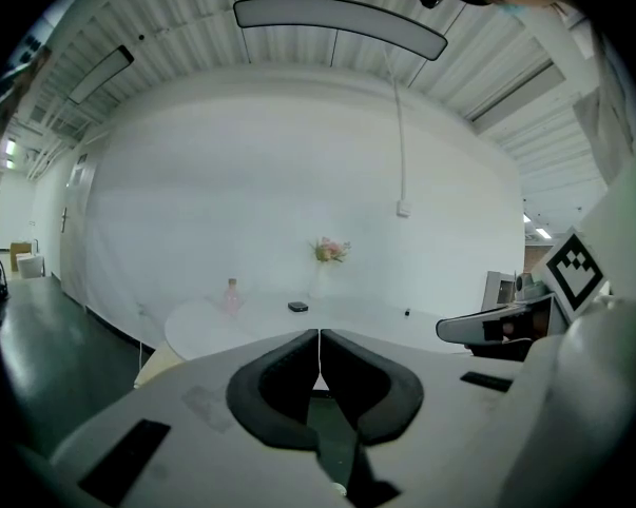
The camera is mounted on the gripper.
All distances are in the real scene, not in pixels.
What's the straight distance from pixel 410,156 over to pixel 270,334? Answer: 1.266 m
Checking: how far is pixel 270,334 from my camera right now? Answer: 0.402 m
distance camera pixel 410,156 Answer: 0.894 m
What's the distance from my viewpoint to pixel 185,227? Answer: 0.785 m
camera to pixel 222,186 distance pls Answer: 0.800 m
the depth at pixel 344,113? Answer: 0.851 m
